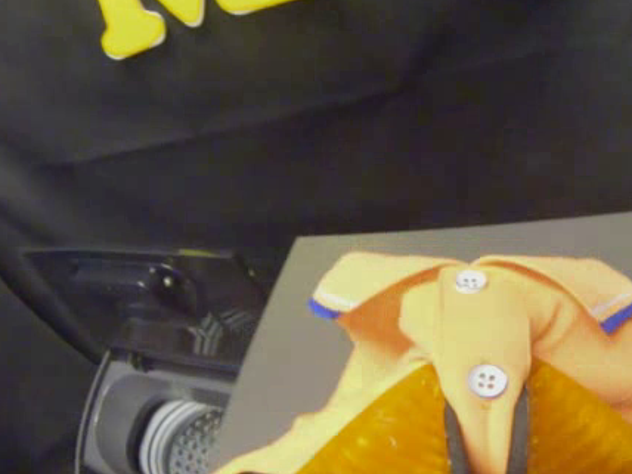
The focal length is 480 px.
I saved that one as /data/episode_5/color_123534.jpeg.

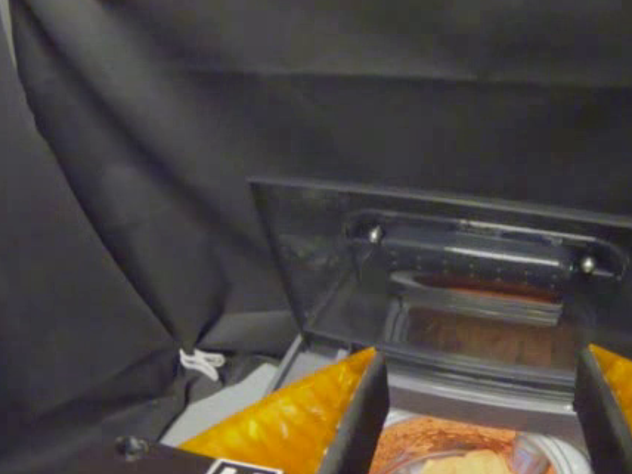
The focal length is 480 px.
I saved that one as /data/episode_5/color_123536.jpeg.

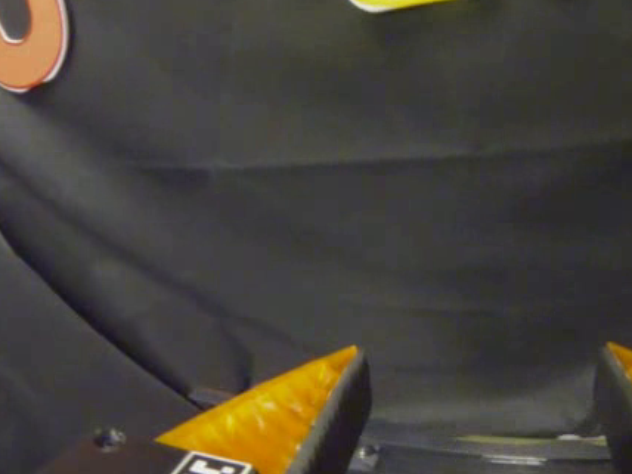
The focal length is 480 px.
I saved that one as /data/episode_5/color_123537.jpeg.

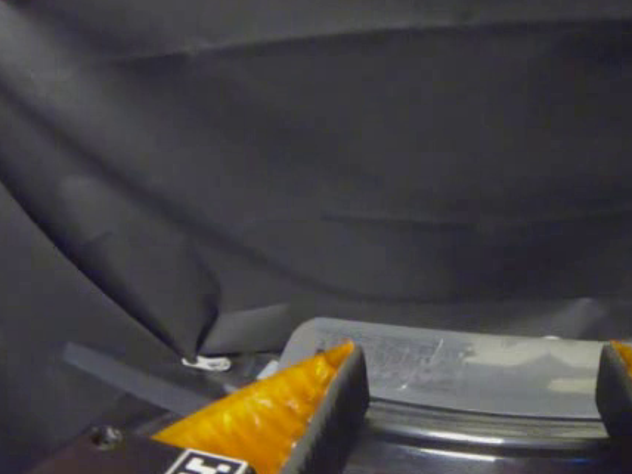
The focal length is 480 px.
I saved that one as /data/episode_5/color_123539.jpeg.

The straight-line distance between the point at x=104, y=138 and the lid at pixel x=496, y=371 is 64 centimetres.
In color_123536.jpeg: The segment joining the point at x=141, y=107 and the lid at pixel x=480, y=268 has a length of 69 centimetres.
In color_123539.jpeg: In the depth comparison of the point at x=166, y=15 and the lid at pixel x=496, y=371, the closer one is the lid at pixel x=496, y=371.
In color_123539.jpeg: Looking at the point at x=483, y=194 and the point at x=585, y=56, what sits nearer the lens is the point at x=585, y=56.
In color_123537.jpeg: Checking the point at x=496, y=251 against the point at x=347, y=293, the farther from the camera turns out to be the point at x=347, y=293.
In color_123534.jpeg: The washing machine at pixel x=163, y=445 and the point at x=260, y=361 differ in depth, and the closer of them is the point at x=260, y=361.
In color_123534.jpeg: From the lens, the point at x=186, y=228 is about 88 centimetres away.
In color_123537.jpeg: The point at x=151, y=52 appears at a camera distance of 44 centimetres.
